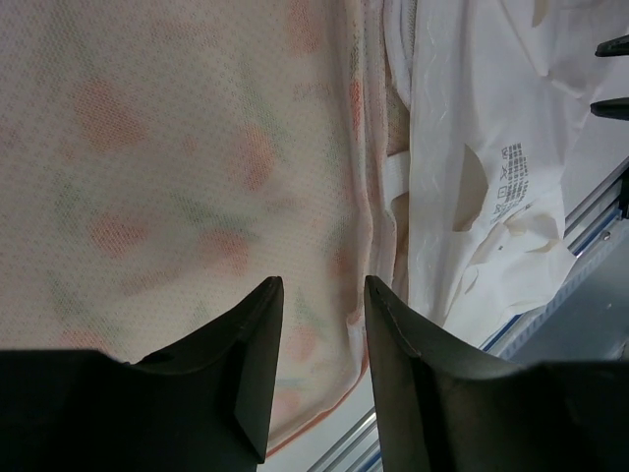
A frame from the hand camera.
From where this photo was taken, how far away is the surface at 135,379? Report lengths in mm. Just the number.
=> 42
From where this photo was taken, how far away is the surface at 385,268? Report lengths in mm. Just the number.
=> 202
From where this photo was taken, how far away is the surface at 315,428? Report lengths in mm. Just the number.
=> 272
